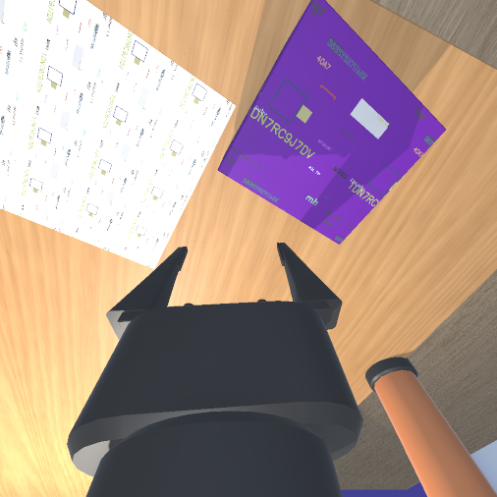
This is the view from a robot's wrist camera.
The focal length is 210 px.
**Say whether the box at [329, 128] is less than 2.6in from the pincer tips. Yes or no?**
No.

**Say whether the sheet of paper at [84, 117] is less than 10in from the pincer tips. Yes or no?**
Yes.

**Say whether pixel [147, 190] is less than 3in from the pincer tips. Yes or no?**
No.

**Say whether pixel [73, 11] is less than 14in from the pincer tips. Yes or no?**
Yes.

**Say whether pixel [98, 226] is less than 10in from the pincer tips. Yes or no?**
Yes.

